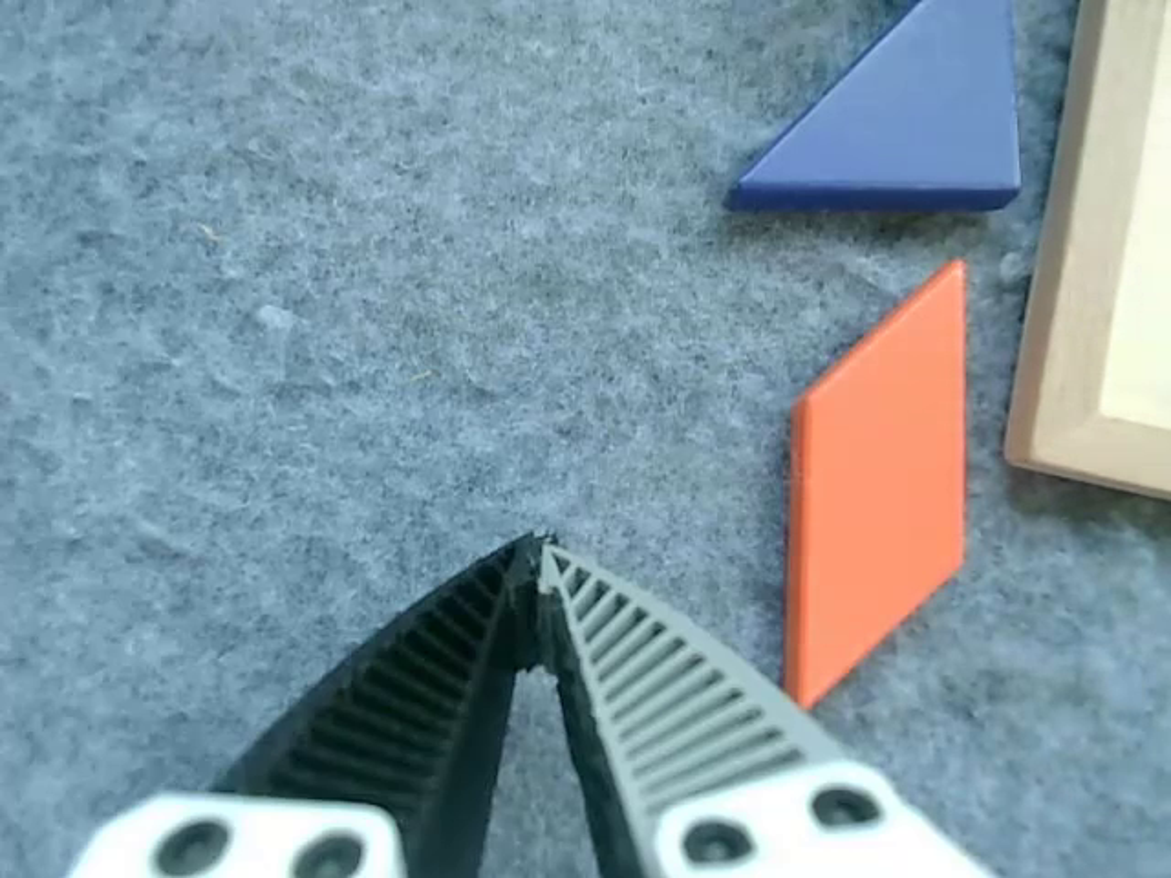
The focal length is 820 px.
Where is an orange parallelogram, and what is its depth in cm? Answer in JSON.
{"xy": [877, 483], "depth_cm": 12.7}
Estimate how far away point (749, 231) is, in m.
0.14
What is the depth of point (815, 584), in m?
0.13
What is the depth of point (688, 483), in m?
0.14
